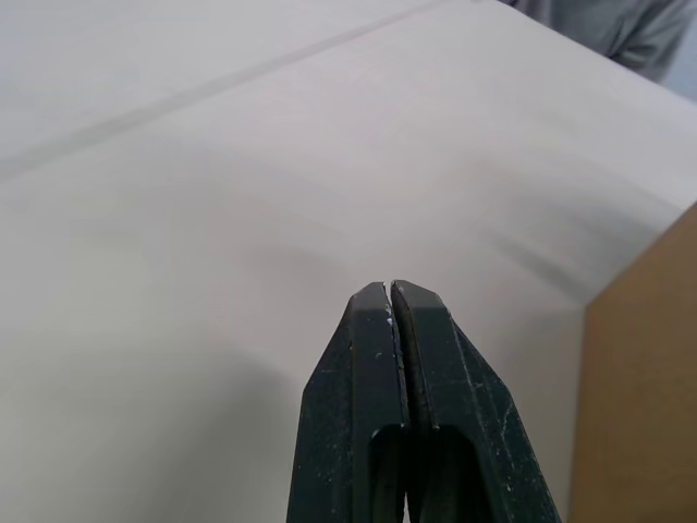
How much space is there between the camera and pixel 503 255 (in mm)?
188

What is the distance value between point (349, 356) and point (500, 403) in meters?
0.024

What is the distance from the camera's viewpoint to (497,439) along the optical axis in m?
0.057

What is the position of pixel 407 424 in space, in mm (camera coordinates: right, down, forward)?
(8, 23, 59)

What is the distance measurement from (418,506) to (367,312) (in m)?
0.031

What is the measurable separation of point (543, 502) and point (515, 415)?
0.011 meters

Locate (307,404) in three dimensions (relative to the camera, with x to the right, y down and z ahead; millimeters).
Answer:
(-6, 21, 63)

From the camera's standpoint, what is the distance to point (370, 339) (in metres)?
0.069

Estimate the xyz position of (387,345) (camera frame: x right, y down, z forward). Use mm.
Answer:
(6, 14, 68)

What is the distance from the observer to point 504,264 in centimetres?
18.4

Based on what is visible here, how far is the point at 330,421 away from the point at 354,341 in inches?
0.53

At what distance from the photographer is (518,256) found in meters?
0.191

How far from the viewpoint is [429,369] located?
0.208 ft

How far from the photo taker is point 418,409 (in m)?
0.061

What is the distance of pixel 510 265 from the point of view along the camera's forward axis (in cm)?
18.5

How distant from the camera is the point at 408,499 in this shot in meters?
0.064
